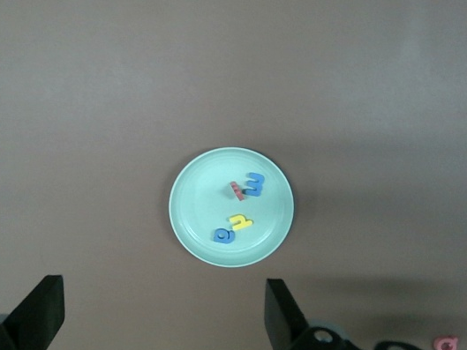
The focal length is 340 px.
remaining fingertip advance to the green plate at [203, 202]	410 millimetres.
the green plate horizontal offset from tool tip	37 millimetres right.
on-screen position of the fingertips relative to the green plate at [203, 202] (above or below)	Below.
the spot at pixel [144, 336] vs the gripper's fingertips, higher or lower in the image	Lower.
